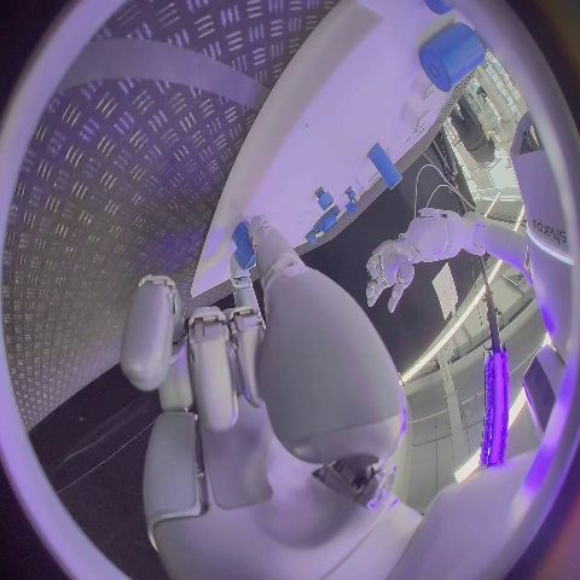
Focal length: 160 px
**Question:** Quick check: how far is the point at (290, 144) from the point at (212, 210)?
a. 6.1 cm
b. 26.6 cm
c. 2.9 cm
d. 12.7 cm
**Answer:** a

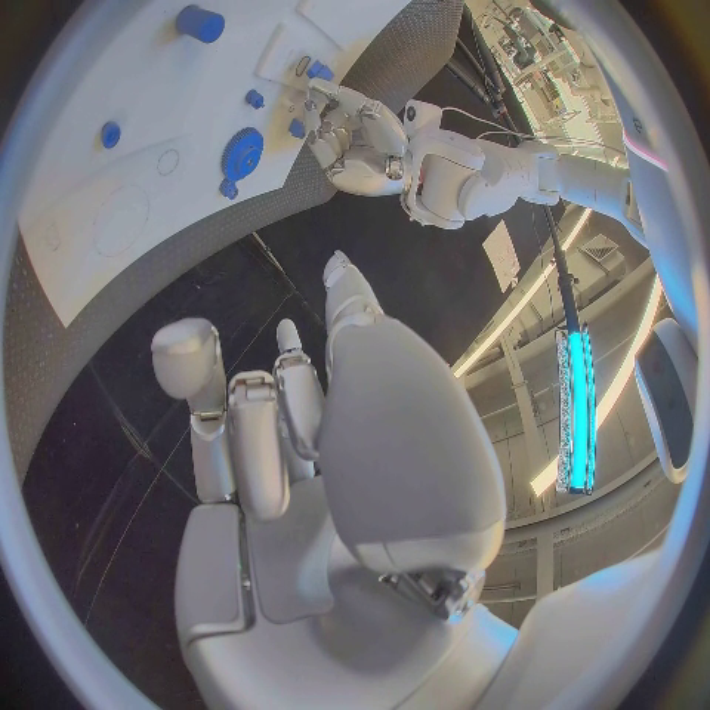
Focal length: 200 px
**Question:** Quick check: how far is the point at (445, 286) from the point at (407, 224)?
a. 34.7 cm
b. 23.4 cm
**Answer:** a

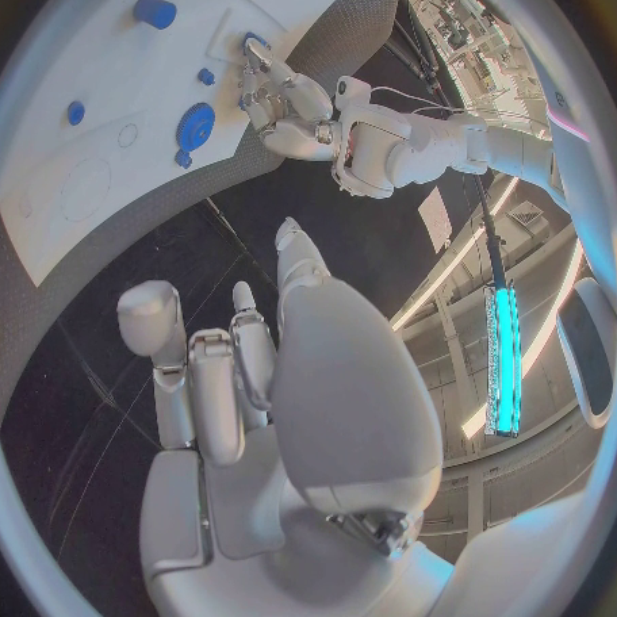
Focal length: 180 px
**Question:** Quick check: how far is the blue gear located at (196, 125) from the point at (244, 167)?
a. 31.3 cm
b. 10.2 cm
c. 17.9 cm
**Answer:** a

